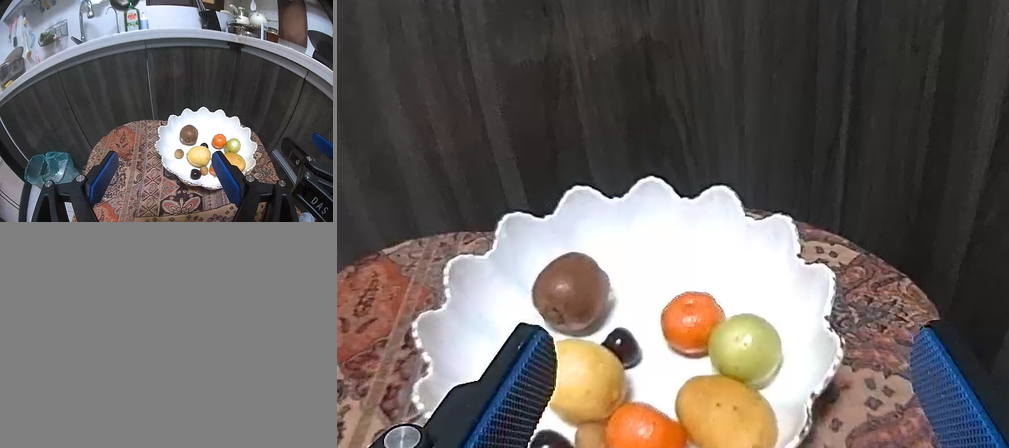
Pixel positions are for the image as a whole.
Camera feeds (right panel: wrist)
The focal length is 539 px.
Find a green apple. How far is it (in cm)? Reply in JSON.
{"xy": [745, 348], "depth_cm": 32.2}
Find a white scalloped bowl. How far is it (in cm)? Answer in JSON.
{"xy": [655, 199], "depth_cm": 44.2}
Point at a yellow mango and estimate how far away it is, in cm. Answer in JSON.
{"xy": [726, 417], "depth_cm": 28.3}
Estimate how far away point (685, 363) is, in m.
0.365
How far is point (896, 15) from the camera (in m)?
0.520
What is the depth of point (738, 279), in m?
0.408
